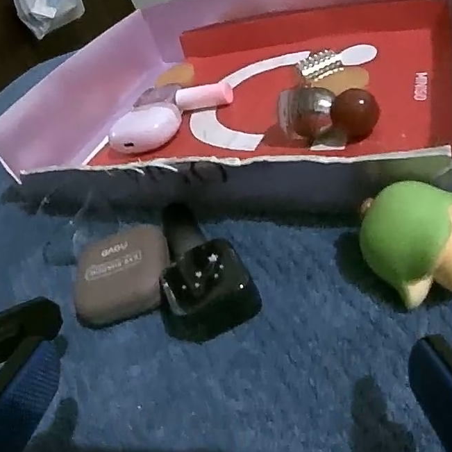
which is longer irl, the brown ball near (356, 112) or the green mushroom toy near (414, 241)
The green mushroom toy.
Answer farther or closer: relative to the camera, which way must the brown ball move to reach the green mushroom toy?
Closer.
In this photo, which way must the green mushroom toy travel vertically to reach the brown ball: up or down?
Up.
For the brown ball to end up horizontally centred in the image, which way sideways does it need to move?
Left.
